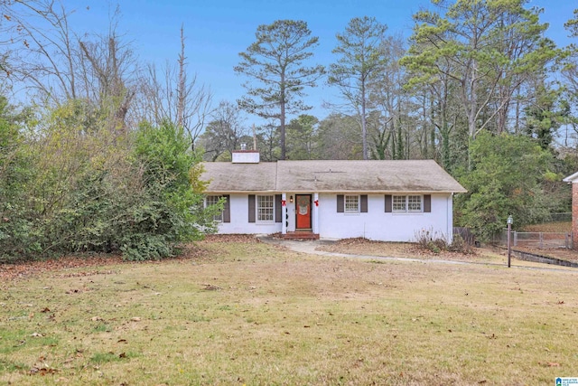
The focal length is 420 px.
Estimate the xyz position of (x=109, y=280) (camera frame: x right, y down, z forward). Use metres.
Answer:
(-3.90, 1.90, 9.05)

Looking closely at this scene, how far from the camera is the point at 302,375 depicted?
12.7 feet

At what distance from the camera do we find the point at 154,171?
1398 centimetres

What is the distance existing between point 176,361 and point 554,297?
7607 millimetres

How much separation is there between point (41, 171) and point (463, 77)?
28863 millimetres

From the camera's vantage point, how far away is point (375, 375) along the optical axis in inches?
153

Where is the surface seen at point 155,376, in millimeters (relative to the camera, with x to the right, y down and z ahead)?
(-1223, 1683, 3822)

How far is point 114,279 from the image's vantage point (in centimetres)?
919

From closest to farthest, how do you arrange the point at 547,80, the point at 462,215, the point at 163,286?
the point at 163,286, the point at 462,215, the point at 547,80

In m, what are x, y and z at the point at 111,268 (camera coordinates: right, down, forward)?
(-4.81, 2.03, 11.28)

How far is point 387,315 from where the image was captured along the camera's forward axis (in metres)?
6.24

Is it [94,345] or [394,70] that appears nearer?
[94,345]

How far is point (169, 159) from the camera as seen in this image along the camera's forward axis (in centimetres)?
1393

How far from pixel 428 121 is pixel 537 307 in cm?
3226

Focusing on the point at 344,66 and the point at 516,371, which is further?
the point at 344,66

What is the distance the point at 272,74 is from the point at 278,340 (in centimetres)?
3221

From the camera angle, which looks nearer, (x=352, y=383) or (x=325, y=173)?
(x=352, y=383)

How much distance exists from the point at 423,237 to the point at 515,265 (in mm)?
4700

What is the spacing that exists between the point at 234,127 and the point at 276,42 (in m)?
8.91

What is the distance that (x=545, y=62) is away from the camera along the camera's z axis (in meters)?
27.9

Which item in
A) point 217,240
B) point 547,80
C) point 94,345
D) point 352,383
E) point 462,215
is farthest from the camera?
point 547,80

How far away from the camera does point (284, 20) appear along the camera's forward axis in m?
33.5

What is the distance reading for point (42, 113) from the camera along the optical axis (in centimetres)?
1345
